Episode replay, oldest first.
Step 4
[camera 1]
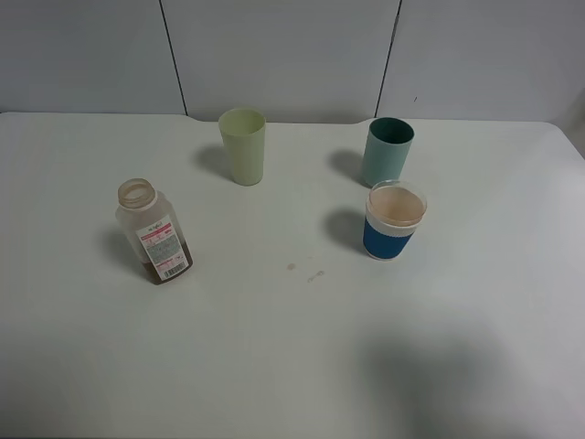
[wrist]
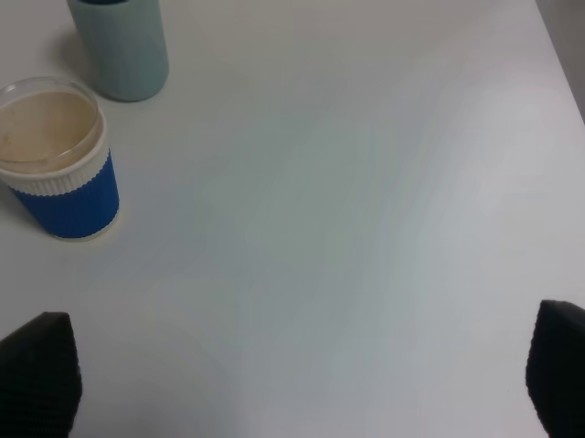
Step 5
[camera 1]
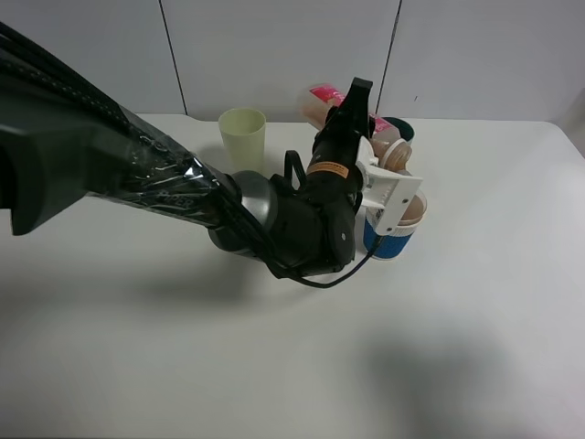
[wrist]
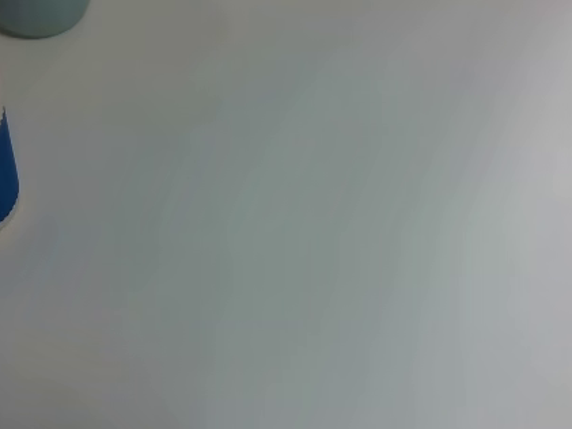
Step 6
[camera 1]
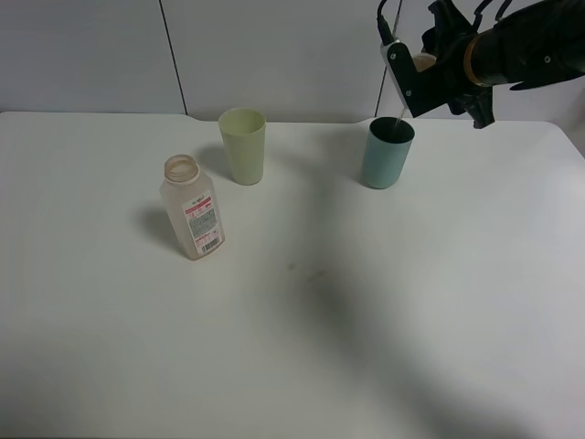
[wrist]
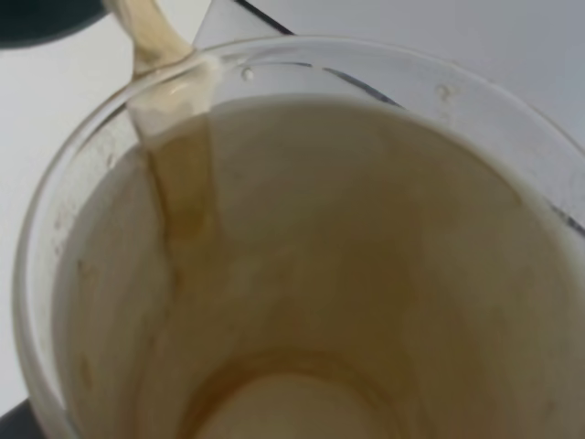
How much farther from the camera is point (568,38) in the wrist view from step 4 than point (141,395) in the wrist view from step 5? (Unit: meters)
0.259m
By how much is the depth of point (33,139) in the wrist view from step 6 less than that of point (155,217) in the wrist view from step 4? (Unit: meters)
0.184m
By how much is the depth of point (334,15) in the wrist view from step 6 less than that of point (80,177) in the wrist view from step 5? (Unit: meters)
0.069m
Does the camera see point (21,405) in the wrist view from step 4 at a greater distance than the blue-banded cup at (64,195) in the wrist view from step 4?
No
